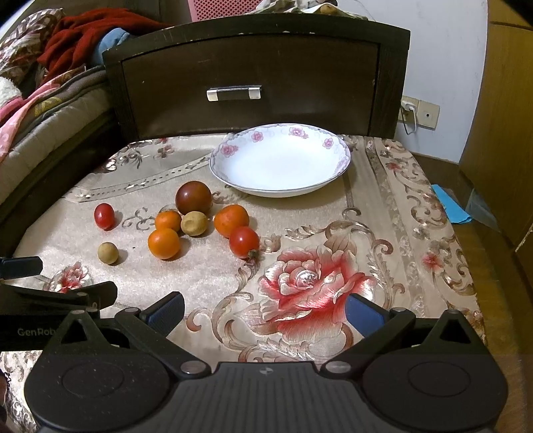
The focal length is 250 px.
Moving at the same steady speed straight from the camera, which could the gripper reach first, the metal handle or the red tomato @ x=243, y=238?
the red tomato
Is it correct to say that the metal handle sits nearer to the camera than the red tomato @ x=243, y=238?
no
